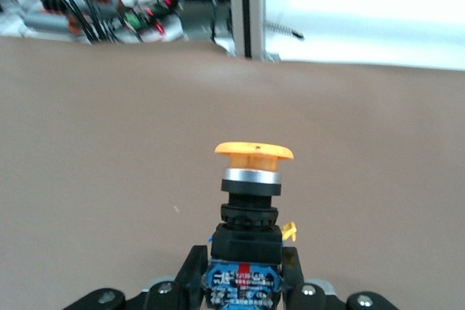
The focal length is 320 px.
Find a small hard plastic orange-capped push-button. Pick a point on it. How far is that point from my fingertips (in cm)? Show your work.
Where the fingertips would meet: at (244, 277), depth ~ 16.4 cm
Small hard plastic orange-capped push-button: at (248, 155), depth ~ 13.6 cm
Ahead = object depth - fingertip depth = 13.6 - 16.4 = -2.8 cm
Right of the fingertips ~ 0.3 cm
Down from the fingertips ~ -6.3 cm
Total distance = sqrt(ahead**2 + right**2 + down**2) = sqrt((-2.8)**2 + 0.3**2 + (-6.3)**2) = 6.9 cm
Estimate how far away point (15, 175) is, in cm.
31.5
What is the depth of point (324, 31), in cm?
55.7
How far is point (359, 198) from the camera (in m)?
0.290
